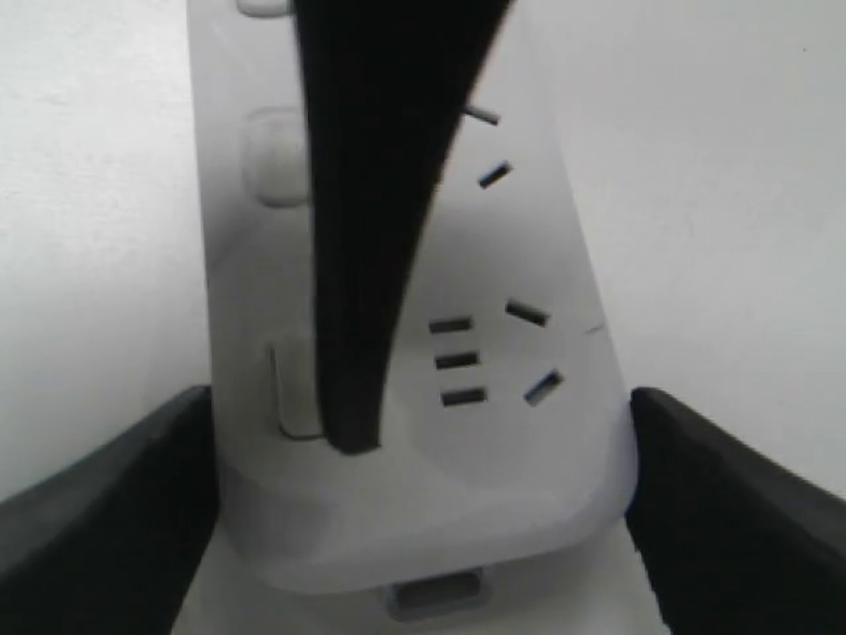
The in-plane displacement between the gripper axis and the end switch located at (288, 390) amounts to 1 in to the left and 1 in up.
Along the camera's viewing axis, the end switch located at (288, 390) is 4 in out.
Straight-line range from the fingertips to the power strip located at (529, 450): 1 in.
